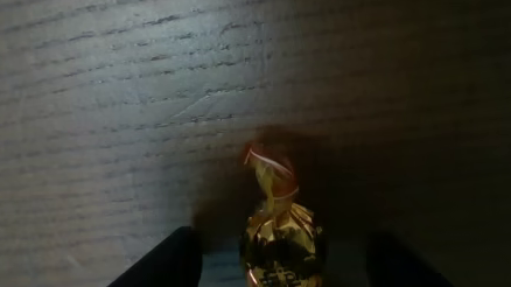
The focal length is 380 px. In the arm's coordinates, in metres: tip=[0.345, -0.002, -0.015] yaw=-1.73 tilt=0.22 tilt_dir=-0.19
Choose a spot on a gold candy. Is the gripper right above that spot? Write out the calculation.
Gold candy: at (282, 249)
Spot straight below the gripper: (290, 230)
Offset right in the picture ≈ -0.002 m
Offset up in the picture ≈ 0.005 m, after correcting for the viewing angle (in raw pixels, the point is below the landing spot)
Picture right, in the arm's axes = (cos(yaw), sin(yaw)) = (cos(-1.73), sin(-1.73)) = (-0.159, -0.987)
Picture up, in the arm's axes = (-sin(yaw), cos(yaw)) = (0.987, -0.159)
Move = offset right × picture right + offset up × picture up = -0.002 × (-0.159, -0.987) + 0.005 × (0.987, -0.159) = (0.005, 0.001) m
Goal = tip + move = (0.345, -0.002) + (0.005, 0.001) = (0.350, -0.001) m
Length of the move = √(0.005² + 0.001²) = 0.005 m
Lined up (within 0.02 m)? 0.005 < 0.02, so yes
